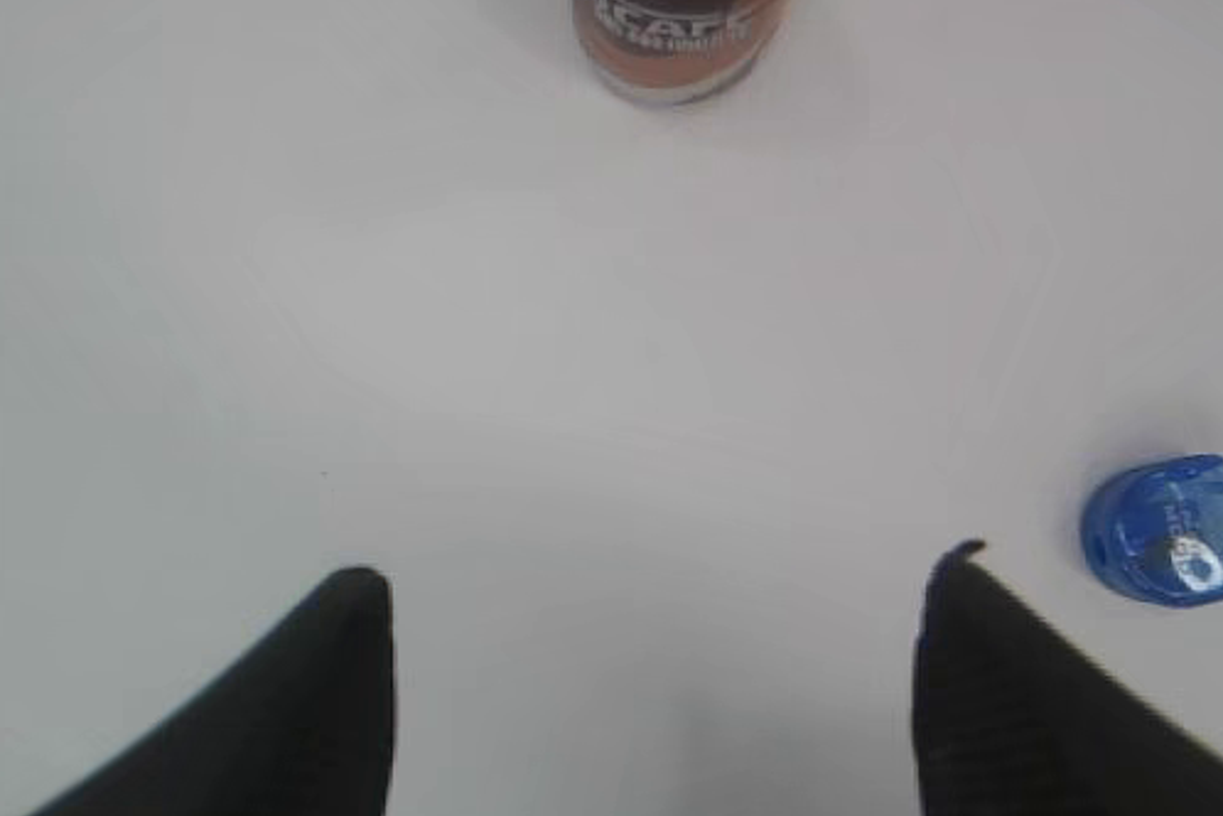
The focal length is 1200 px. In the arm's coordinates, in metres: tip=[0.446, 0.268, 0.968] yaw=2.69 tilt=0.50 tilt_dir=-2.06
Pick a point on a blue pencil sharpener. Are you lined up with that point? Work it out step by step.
Blue pencil sharpener: pixel (1175, 534)
Going straight down, the gripper lands at: (627, 550)
Gap right in the picture ≈ 0.138 m
Gap up in the picture ≈ 0.007 m
Picture right, in the arm's axes = (cos(yaw), sin(yaw)) = (cos(2.69), sin(2.69)) = (-0.900, 0.436)
Picture up, in the arm's axes = (-sin(yaw), cos(yaw)) = (-0.436, -0.900)
Move = gap right × picture right + gap up × picture up = 0.138 × (-0.900, 0.436) + 0.007 × (-0.436, -0.900) = (-0.127, 0.054) m
Target = tip + move = (0.446, 0.268) + (-0.127, 0.054) = (0.319, 0.322) m
Length of the move = √((-0.127)² + 0.054²) = 0.138 m
Lined up (within 0.02 m)? 0.138 ≥ 0.02, so no
